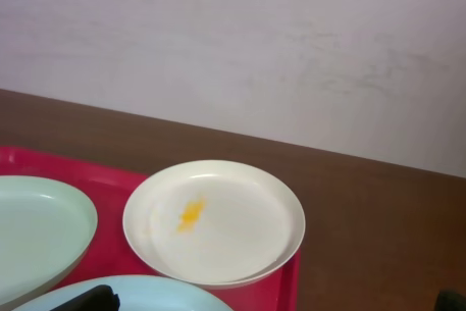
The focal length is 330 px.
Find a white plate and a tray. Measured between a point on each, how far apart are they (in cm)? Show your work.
White plate: at (213, 220), depth ≈ 36.5 cm
Tray: at (261, 301), depth ≈ 29.4 cm
Difference in the image plane ≈ 8.4 cm
Depth difference = 36.5 − 29.4 = 7.1 cm
Straight-line distance = √(difference in the image plane² + depth difference²) = √(8.4² + 7.1²) = 11.0 cm
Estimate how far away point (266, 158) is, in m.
0.553
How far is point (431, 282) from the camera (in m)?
0.358
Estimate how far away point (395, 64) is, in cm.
54.2
